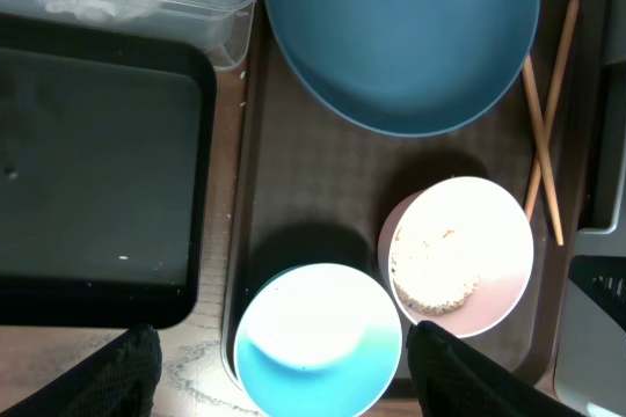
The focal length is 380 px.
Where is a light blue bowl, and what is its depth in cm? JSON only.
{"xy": [315, 341], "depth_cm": 30.6}
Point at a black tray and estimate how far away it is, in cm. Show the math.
Pixel: (45, 174)
Endpoints: (55, 326), (62, 25)
Span in pixels = √((62 − 55)² + (326 − 25)²) = 301 px
True span ≈ 19.5 cm
Depth = focal length × true span ÷ span in pixels = 380 × 19.5 ÷ 301 = 24.6 cm
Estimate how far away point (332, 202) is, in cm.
30.1
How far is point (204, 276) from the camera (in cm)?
28.9
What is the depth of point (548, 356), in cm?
33.9
